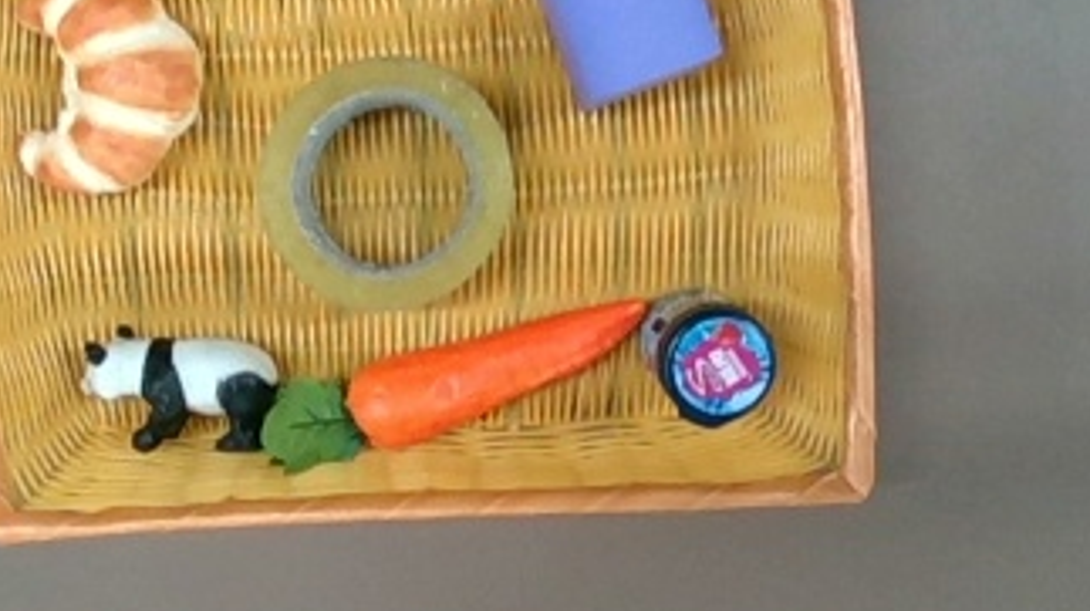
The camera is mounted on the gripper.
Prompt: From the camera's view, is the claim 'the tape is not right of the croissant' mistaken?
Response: yes

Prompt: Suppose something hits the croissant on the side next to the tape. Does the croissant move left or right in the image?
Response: left

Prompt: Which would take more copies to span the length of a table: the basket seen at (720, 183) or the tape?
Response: the tape

